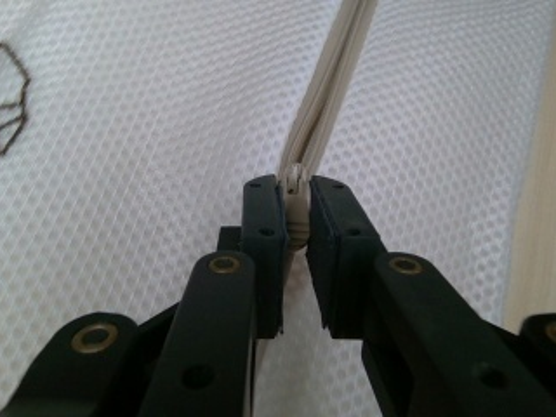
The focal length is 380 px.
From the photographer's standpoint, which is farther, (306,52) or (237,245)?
(306,52)

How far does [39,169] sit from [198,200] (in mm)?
52

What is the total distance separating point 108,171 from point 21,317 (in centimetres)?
5.1

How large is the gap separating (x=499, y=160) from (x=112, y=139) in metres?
0.15

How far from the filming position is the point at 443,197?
5.64 inches

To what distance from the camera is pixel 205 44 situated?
0.14 metres

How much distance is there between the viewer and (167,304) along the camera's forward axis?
116 millimetres

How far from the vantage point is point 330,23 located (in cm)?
15.2

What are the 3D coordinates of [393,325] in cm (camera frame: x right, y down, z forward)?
(1.9, 2.0, 6.4)

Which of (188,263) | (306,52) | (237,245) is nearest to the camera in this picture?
(237,245)

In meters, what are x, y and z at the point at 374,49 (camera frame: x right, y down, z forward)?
(0.039, -0.064, 0.153)

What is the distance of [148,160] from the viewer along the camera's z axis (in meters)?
0.13

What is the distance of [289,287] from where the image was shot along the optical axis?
0.386 ft

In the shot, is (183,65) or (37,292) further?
(183,65)

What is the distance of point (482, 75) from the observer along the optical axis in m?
0.16

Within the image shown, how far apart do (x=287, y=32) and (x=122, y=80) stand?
66 mm

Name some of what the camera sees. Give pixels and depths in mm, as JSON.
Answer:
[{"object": "tape", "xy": [334, 79], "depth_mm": 146}]

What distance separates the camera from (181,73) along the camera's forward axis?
0.14m
